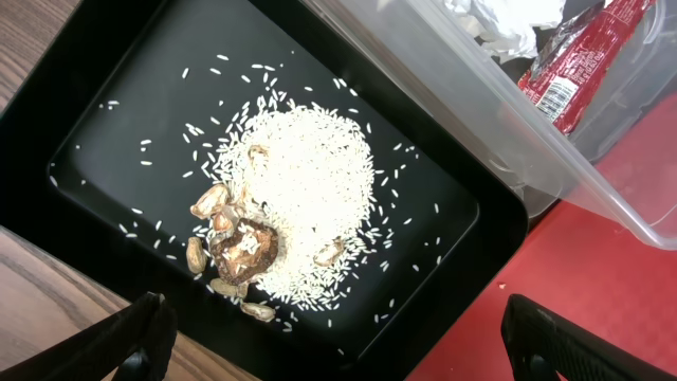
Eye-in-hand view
**Question:** Should the end effector go left or right so it's aligned with the black tray at [106, 95]?
**Answer:** The answer is left.

**Question:** Give the up/down error between the gripper's forward axis and the black tray at [106, 95], measured in the wrist camera view.
**Answer:** Around 3.4 centimeters up, I think.

**Question:** How far must the end effector move forward until its tips are level with the black tray at [106, 95]?
**Answer:** 13.9 centimeters more.

